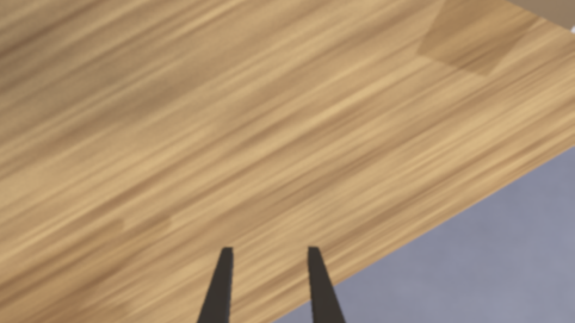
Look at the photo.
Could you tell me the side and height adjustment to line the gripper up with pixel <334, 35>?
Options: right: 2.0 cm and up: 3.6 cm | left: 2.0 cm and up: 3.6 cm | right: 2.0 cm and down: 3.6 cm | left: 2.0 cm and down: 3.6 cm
right: 2.0 cm and up: 3.6 cm
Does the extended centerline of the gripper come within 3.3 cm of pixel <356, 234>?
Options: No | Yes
No
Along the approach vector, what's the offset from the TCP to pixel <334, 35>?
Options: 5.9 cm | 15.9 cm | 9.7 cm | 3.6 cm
5.9 cm
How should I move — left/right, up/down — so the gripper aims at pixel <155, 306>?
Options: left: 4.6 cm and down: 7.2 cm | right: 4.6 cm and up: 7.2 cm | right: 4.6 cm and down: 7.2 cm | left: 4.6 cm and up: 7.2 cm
left: 4.6 cm and down: 7.2 cm
